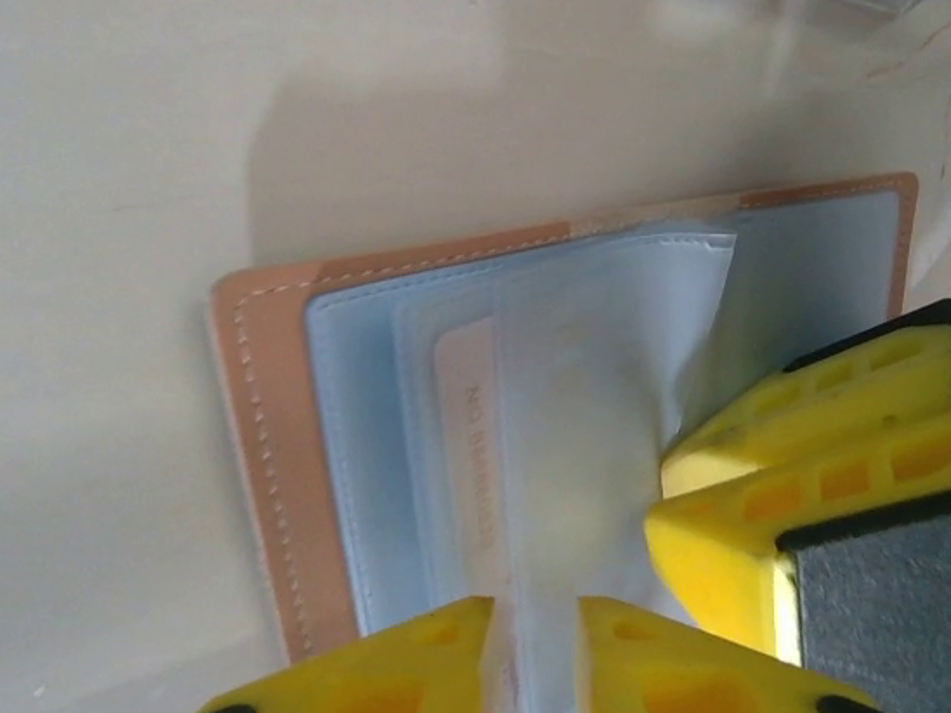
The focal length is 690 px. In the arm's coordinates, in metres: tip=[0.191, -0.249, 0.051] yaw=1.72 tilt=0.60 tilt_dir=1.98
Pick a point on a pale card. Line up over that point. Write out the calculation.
Pale card: at (464, 457)
Where the gripper would land: (432, 531)
Gap right in the image ~ 0.007 m
Gap up in the image ~ 0.012 m
Image right, in the arm's axes = (cos(yaw), sin(yaw)) = (cos(1.72), sin(1.72)) = (-0.149, 0.989)
Image up, in the arm's axes = (-sin(yaw), cos(yaw)) = (-0.989, -0.149)
Move = gap right * image right + gap up * image up = 0.007 * (-0.149, 0.989) + 0.012 * (-0.989, -0.149) = (-0.013, 0.005) m
New position = tip + move = (0.191, -0.249) + (-0.013, 0.005) = (0.178, -0.244) m
Distance to move = sqrt((-0.013)**2 + 0.005**2) = 0.014 m
Lined up already (within 0.02 m)? 0.014 < 0.02, so yes
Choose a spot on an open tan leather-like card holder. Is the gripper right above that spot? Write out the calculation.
Open tan leather-like card holder: at (255, 465)
Where the gripper would land: (432, 531)
Gap right in the image ~ -0.026 m
Gap up in the image ~ 0.019 m
Image right, in the arm's axes = (cos(yaw), sin(yaw)) = (cos(1.72), sin(1.72)) = (-0.149, 0.989)
Image up, in the arm's axes = (-sin(yaw), cos(yaw)) = (-0.989, -0.149)
Move = gap right * image right + gap up * image up = -0.026 * (-0.149, 0.989) + 0.019 * (-0.989, -0.149) = (-0.015, -0.029) m
New position = tip + move = (0.191, -0.249) + (-0.015, -0.029) = (0.176, -0.278) m
Distance to move = sqrt((-0.015)**2 + (-0.029)**2) = 0.033 m
Lined up (within 0.02 m)? 0.033 >= 0.02, so no
